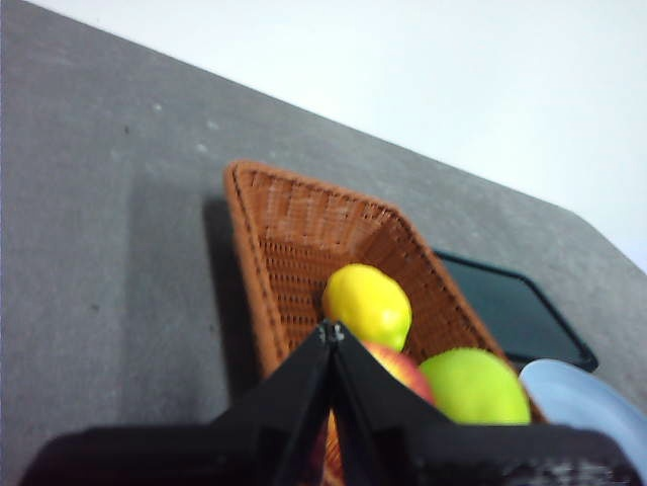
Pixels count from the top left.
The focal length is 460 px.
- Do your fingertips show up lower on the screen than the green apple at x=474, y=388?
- No.
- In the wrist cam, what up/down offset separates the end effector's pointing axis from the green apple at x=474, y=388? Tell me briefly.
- Move 101 mm down.
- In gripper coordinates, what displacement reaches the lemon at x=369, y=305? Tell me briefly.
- It's 27 mm right, 80 mm down and 169 mm forward.
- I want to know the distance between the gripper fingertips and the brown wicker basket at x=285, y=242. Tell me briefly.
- roughly 298 mm
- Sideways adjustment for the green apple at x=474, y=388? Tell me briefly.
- Probably 84 mm right.
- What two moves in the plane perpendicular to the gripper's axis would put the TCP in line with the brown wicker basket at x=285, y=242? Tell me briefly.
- Move the gripper 42 mm left and 76 mm down.
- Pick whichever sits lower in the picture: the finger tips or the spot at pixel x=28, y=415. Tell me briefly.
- The spot at pixel x=28, y=415 is lower in the picture.
